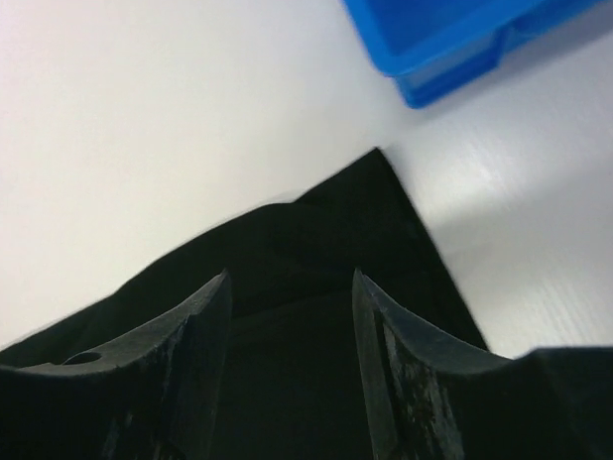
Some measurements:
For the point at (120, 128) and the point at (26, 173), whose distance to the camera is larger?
The point at (26, 173).

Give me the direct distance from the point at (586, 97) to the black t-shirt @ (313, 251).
0.184 metres.

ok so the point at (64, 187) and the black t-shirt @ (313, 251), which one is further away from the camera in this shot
The point at (64, 187).

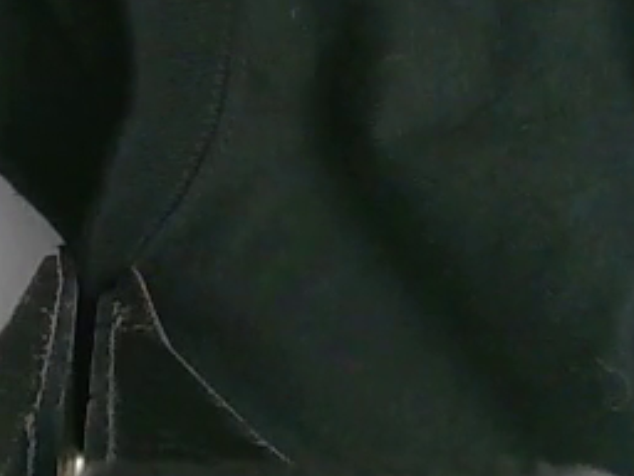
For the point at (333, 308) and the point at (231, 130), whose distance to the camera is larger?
The point at (333, 308).

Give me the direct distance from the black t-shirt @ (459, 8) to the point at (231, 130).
0.045 metres.

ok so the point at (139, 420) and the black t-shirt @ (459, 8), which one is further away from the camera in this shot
The black t-shirt @ (459, 8).

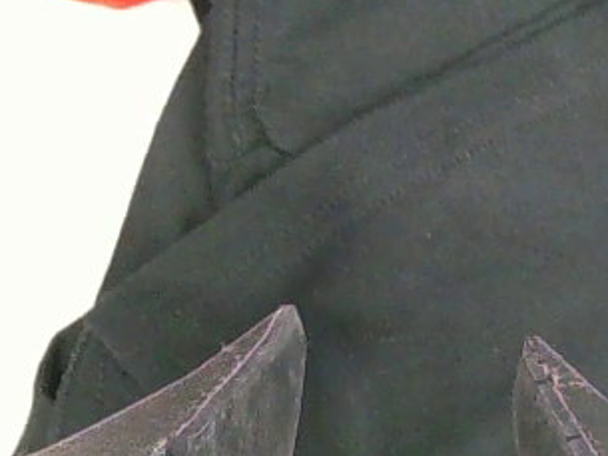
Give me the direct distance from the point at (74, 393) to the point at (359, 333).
0.069 metres.

